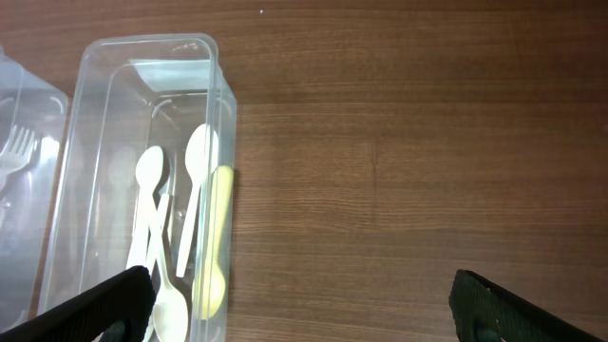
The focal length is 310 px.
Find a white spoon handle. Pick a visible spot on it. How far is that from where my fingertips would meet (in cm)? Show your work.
Where the fingertips would meet: at (300, 283), depth ~ 9.5 cm
White spoon handle: at (180, 270), depth ~ 33.3 cm
Ahead = object depth - fingertip depth = 33.3 - 9.5 = 23.8 cm
Right of the fingertips ~ -13.0 cm
Down from the fingertips ~ 7.4 cm
Distance = sqrt(ahead**2 + right**2 + down**2) = sqrt(23.8**2 + (-13.0)**2 + 7.4**2) = 28.1 cm
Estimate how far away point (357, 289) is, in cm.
31.6
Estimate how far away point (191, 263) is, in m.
0.333
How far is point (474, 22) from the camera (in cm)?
37.0
